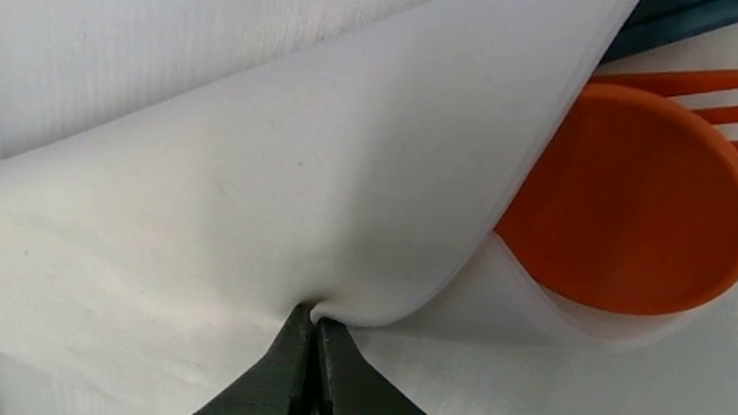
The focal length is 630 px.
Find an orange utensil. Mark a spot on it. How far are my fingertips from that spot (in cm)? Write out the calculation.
Where the fingertips would meet: pixel (312, 324), depth ~ 14.9 cm
Orange utensil: pixel (637, 216), depth ~ 10.1 cm
Ahead = object depth - fingertip depth = 10.1 - 14.9 = -4.8 cm
Right of the fingertips ~ 5.4 cm
Down from the fingertips ~ -2.3 cm
Straight-line distance = sqrt(ahead**2 + right**2 + down**2) = sqrt((-4.8)**2 + 5.4**2 + (-2.3)**2) = 7.6 cm
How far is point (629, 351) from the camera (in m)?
0.119
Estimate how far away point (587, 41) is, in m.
0.091
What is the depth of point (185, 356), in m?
0.160
